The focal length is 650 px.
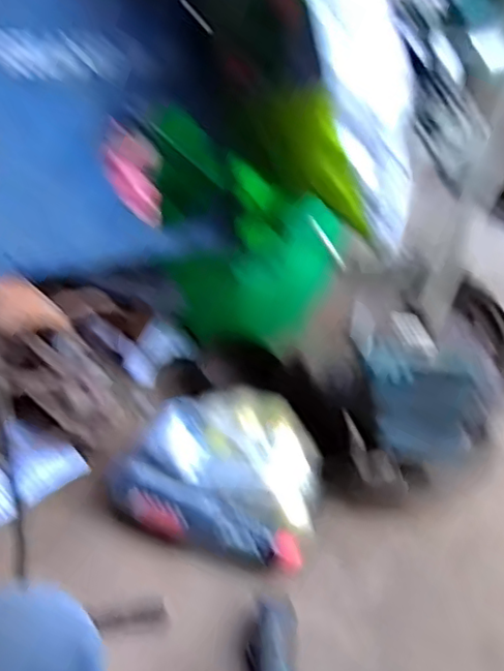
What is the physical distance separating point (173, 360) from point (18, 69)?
0.508 metres

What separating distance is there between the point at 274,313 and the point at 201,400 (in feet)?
0.835

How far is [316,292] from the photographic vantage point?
1111 mm

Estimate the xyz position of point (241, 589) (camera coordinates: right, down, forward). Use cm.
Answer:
(-1.4, 34.1, 84.2)

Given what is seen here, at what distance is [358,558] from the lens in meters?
0.907

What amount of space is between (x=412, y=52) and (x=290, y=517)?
24.15 inches

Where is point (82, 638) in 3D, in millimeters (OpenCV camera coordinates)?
(-109, 196, 401)

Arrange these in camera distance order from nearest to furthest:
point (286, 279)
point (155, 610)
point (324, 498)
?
1. point (155, 610)
2. point (324, 498)
3. point (286, 279)

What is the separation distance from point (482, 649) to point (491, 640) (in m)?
0.018

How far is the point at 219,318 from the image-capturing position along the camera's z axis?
1.127 m

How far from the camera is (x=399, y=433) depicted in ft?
2.775

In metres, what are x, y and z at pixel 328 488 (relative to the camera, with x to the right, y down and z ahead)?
(0.113, 0.226, 0.942)

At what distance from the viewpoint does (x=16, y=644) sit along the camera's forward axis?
1.240 ft

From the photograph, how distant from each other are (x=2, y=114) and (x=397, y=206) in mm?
492

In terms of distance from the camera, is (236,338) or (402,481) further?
(236,338)

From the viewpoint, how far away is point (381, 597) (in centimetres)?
88.6

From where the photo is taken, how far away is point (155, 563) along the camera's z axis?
33.99 inches

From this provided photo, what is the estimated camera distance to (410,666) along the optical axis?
83.8 centimetres

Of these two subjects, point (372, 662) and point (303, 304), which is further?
point (303, 304)

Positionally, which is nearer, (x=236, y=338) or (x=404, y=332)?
(x=404, y=332)

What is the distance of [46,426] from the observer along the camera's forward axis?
95.4 cm

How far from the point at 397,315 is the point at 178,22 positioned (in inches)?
18.07

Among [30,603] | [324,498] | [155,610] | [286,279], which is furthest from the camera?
[286,279]
